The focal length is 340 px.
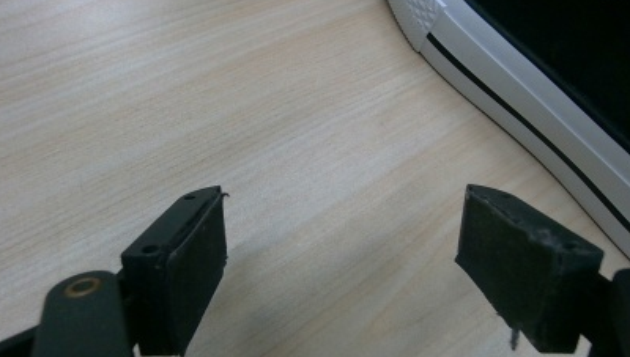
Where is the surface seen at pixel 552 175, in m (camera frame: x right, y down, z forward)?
(0.109, -0.001, 0.156)

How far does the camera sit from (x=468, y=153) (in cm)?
15.5

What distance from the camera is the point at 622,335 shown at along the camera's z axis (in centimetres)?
5.4

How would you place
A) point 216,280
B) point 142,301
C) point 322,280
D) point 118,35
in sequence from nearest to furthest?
1. point 142,301
2. point 216,280
3. point 322,280
4. point 118,35

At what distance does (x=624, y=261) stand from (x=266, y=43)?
18.7 cm

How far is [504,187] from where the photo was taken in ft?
0.49

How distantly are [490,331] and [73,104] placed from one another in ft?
0.60

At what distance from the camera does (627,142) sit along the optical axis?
0.13m

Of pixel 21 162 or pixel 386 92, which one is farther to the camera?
pixel 386 92

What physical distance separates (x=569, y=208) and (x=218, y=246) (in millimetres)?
151

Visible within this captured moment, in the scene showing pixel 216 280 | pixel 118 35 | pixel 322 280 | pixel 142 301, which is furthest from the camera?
pixel 118 35

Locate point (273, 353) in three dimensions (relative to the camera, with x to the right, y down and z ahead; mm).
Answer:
(-14, 57, 111)

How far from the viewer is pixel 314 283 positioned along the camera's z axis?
0.12 meters

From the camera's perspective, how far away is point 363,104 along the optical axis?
159mm

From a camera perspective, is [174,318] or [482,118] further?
[482,118]

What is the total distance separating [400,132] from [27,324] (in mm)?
152

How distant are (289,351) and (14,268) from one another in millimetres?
93

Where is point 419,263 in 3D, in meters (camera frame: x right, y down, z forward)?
(0.040, 0.032, 0.130)

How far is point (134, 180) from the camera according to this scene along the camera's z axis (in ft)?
0.42

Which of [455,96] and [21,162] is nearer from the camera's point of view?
[21,162]

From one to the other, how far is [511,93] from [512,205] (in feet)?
0.29

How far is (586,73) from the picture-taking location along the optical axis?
137 millimetres

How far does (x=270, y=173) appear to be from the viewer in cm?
13.8
